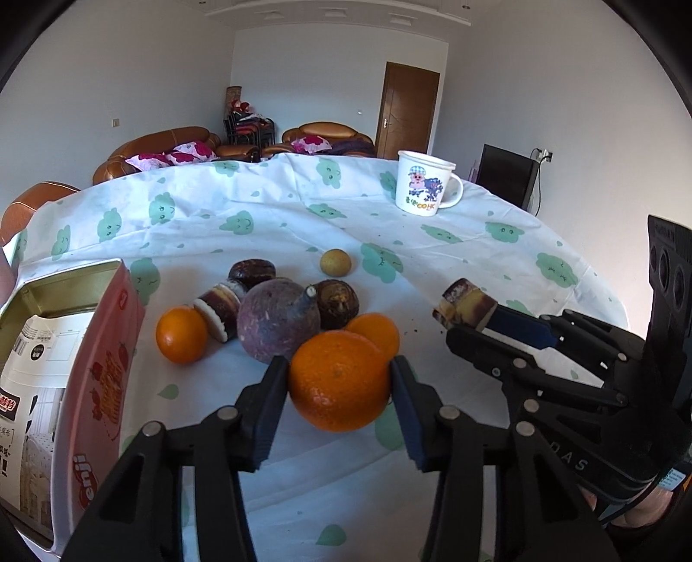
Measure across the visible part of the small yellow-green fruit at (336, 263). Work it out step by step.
Real size ≈ 2.9 cm
Endpoints: (319, 263), (352, 263)
Size in pixels = 352 - 319 = 33 px
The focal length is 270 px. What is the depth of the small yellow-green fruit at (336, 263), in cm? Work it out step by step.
Depth = focal length * real size / size in pixels = 270 * 2.9 / 33 = 23.7 cm
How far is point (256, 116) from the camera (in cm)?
327.1
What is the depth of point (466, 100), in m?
2.354
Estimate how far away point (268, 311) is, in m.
0.134
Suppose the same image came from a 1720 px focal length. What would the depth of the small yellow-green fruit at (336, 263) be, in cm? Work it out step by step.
Depth = focal length * real size / size in pixels = 1720 * 2.9 / 33 = 151.2 cm
